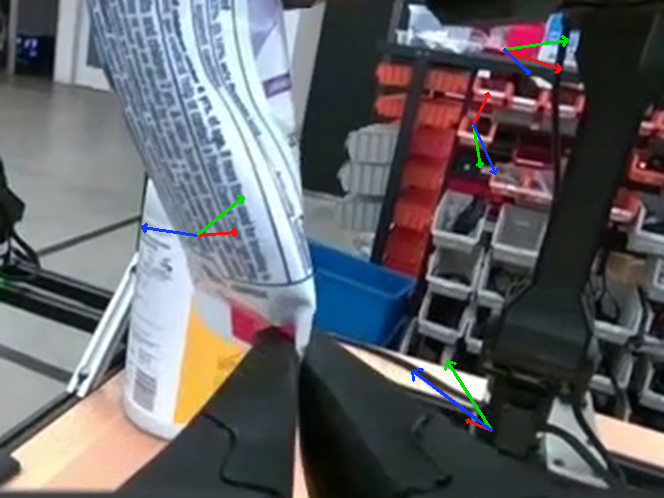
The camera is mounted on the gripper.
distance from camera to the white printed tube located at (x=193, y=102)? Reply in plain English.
That's 10 centimetres.
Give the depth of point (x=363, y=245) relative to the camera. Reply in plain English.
It's roughly 288 centimetres from the lens.
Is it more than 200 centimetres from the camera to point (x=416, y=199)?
yep
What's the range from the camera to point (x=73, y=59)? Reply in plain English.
I'd say 556 centimetres.
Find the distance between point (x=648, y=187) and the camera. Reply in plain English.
The depth is 207 centimetres.
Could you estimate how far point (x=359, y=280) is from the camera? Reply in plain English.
Close to 248 centimetres.
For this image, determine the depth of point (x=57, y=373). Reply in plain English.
209 centimetres or so.
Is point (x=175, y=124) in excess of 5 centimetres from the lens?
yep
